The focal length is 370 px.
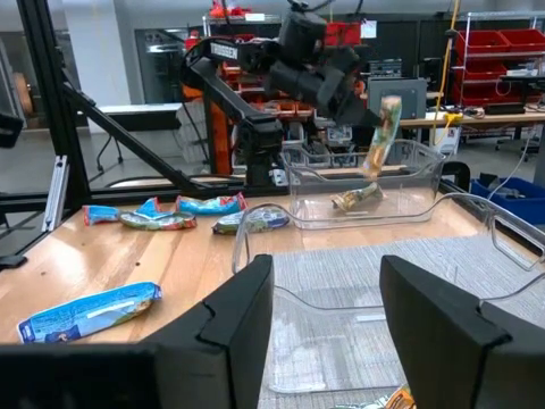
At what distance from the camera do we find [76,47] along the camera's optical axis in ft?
15.15

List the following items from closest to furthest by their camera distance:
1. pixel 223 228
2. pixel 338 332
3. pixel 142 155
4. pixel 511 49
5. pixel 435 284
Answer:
pixel 435 284, pixel 338 332, pixel 223 228, pixel 142 155, pixel 511 49

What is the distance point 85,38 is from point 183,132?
9.326ft

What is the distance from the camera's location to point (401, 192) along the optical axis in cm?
60.4

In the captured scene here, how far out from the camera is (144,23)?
4.58 meters

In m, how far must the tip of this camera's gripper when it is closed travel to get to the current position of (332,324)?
0.28

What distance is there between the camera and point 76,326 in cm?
36.9

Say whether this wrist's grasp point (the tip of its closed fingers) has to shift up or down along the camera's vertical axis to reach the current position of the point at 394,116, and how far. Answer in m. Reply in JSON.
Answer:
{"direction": "up", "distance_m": 0.161}

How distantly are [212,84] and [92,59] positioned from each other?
4704 mm

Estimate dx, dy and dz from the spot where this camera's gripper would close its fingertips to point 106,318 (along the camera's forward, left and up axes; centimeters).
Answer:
(27.0, 18.5, -9.7)

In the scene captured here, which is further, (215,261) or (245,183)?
(245,183)

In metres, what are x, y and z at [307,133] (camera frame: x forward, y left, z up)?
(2.360, -0.225, 0.457)

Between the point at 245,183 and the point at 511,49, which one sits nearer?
the point at 245,183

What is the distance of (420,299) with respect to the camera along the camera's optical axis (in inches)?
3.07

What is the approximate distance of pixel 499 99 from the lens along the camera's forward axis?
10.664 ft

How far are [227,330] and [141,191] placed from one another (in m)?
0.74

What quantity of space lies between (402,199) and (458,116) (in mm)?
1851

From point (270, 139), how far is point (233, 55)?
0.555 ft

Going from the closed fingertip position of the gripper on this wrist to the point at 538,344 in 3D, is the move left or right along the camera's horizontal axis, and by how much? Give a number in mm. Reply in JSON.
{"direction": "right", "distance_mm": 25}

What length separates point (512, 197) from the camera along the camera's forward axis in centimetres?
241.9

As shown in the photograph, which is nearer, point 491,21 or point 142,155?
point 142,155

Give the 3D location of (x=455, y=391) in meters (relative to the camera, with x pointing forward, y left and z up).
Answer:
(0.065, -0.034, -0.034)

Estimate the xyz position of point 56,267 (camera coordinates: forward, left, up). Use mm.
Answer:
(508, 291, -85)

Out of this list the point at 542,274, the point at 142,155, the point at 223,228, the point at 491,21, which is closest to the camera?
the point at 542,274

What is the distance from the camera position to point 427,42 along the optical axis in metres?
3.40

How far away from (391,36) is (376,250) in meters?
3.49

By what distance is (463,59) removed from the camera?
326.8cm
